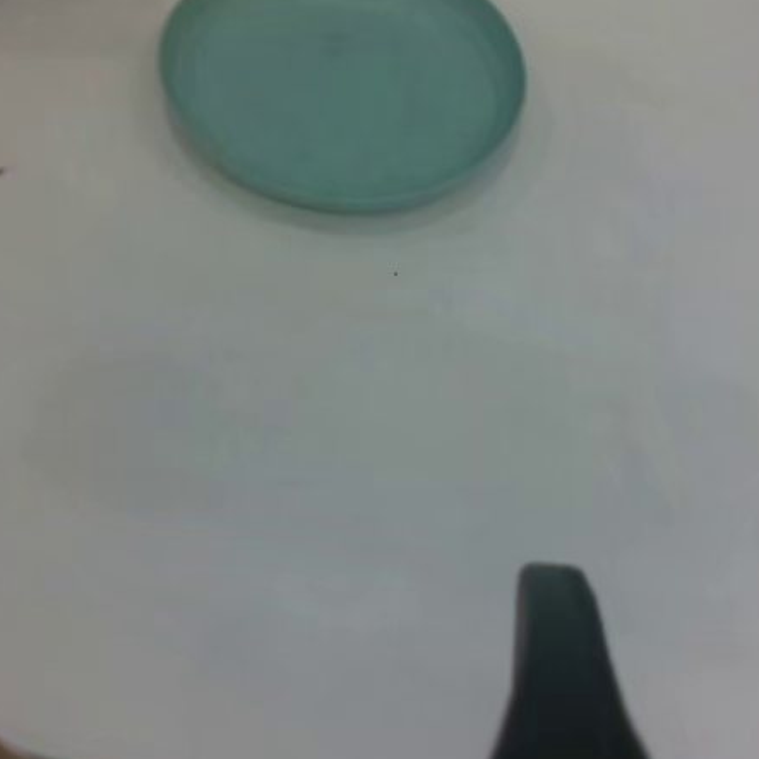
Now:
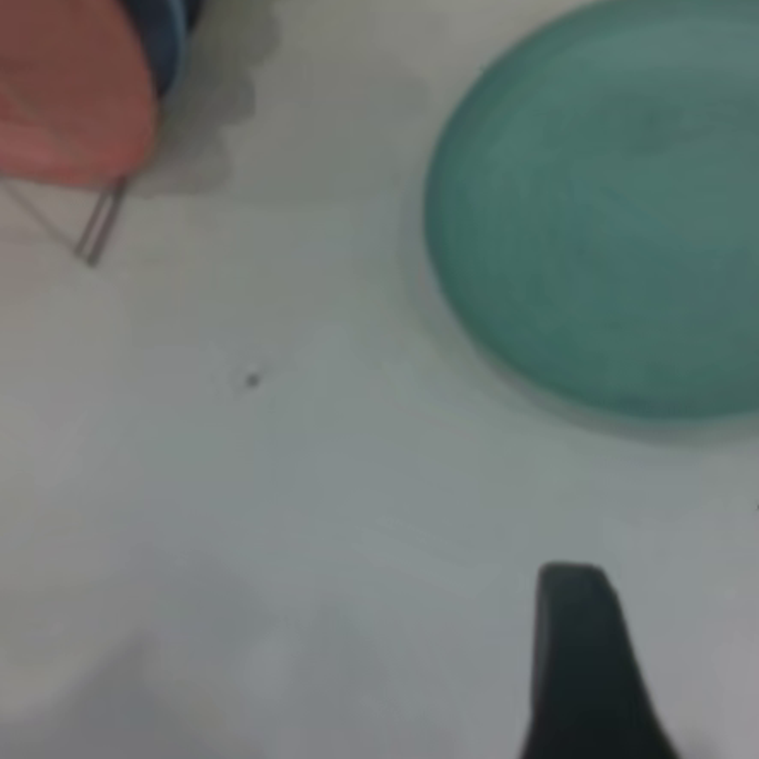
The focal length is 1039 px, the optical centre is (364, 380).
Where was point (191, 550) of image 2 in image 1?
out of view
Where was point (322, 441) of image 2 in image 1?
[63, 217]
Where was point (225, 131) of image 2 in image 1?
out of view
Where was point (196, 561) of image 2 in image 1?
out of view
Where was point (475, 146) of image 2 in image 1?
[198, 28]
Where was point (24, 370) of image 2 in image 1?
out of view
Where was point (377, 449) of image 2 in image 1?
[110, 225]
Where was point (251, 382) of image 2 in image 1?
out of view
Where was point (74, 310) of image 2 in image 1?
out of view
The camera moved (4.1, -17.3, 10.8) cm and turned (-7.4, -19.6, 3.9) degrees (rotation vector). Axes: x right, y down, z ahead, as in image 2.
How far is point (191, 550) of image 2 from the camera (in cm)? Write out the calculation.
Match in image 1: out of view, so can't triangulate
Depth ≈ 42.5 cm
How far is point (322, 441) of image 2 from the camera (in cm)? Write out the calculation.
Match in image 1: (63, 217)
Lens distortion: small
Corrected for the turn = (63, 217) rotated by (7.4, 19.6, -3.9) degrees = (409, 93)
Parallax in y = 93 - 441 = -348 px
Pixels from centre = 93 - 380 = -287 px
Depth = (focal length · move down - pixels from centre · move ahead) / parallax = (1039 · (-17.3) - (-287) · 10.8) / (-348) = (-17974.7 - (-3099.6)) / (-348) = -14875.1 / (-348) = 42.7 cm
